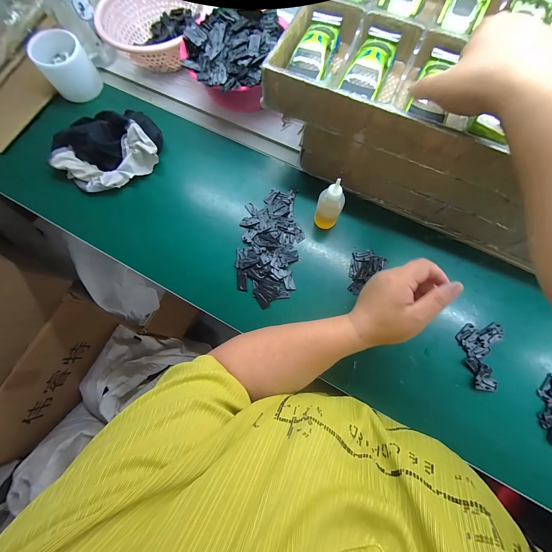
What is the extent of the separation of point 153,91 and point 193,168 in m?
0.188

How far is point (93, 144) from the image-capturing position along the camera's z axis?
423mm

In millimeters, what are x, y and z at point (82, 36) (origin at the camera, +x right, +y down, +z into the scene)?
(-363, -448, 460)

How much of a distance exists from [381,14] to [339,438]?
1.660ft

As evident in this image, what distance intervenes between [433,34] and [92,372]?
1257 mm

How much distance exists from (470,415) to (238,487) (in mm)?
336

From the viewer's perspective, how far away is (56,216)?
42.1cm

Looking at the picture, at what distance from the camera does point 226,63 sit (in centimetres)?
39.1

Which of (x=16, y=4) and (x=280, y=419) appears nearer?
(x=280, y=419)

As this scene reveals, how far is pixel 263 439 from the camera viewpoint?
21.1 cm

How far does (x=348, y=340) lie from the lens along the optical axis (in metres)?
0.294

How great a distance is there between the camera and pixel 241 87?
388 millimetres

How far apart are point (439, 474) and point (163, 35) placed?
0.805m

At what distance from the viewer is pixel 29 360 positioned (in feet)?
2.345

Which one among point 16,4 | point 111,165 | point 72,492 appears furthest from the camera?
point 16,4

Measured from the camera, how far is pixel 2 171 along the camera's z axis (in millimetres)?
455

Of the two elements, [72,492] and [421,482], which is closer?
[72,492]

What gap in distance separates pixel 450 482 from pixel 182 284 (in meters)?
0.395

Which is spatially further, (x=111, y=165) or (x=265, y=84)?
(x=111, y=165)

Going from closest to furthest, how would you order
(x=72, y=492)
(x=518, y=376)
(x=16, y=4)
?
(x=72, y=492)
(x=518, y=376)
(x=16, y=4)

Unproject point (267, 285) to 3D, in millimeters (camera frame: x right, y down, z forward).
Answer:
(-14, 16, 389)

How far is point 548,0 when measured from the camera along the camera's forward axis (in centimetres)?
32.7

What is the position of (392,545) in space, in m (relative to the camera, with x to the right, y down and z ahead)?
(0.078, 0.180, 0.164)
